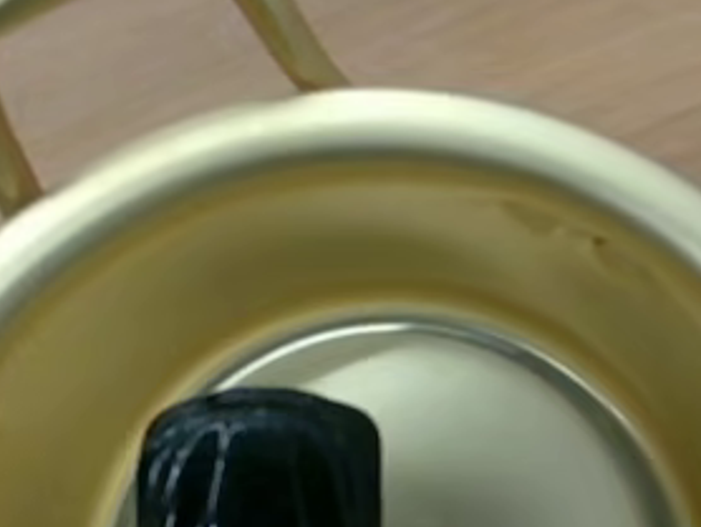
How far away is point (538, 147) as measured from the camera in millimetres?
148

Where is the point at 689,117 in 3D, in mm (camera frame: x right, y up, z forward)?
(73, 31, 213)

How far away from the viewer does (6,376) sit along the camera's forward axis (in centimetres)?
15.4

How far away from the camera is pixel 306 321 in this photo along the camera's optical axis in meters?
0.203

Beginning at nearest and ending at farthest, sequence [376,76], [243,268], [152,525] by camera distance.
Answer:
[152,525] → [243,268] → [376,76]

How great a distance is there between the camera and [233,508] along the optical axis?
103mm

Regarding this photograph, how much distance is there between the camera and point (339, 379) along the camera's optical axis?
0.204 metres

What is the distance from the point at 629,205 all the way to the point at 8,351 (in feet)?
0.319

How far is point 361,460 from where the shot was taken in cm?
10.9

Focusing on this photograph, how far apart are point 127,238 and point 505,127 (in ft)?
0.199

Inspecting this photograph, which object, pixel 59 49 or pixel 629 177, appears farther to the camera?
pixel 59 49

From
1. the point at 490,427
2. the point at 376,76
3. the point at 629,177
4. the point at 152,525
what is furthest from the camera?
the point at 376,76

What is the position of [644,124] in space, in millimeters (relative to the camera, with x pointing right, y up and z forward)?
(64, 30, 214)

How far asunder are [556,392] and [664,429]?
0.024 metres

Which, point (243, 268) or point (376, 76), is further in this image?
point (376, 76)

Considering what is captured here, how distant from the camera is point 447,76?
0.222 metres

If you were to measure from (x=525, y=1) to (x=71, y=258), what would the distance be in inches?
4.86

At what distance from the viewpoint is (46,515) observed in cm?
17.9

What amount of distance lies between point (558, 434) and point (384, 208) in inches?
2.70

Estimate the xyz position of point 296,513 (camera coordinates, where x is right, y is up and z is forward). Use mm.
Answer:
(-6, -27, 104)

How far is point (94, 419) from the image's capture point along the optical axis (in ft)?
0.598

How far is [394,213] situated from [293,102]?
0.95 inches

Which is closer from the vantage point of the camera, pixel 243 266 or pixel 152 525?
pixel 152 525
